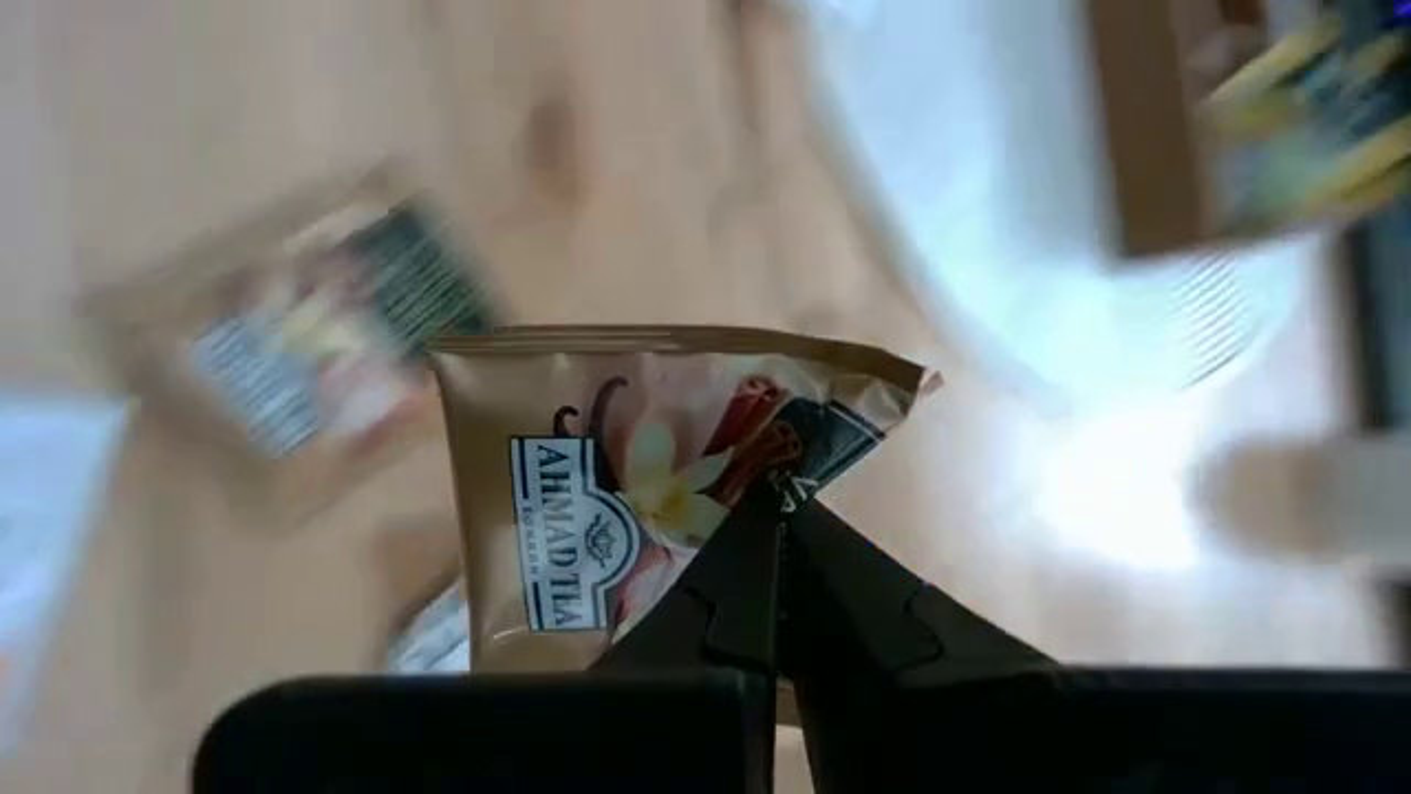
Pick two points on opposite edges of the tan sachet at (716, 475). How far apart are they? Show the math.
Actual span ≈ 6.0 cm
Edge pixels: (458, 510), (860, 457)
Apparent span = sqrt((860 - 458)^2 + (510 - 457)^2) = 405 px
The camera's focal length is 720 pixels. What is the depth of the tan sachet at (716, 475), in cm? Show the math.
Distance = focal length * actual span / apparent span = 720 * 6.0 / 405 = 10.7 cm
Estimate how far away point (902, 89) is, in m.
0.290
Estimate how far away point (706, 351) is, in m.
0.102
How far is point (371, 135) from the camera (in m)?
0.198
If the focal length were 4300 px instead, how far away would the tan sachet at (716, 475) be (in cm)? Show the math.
Distance = focal length * actual span / apparent span = 4300 * 6.0 / 405 = 63.7 cm
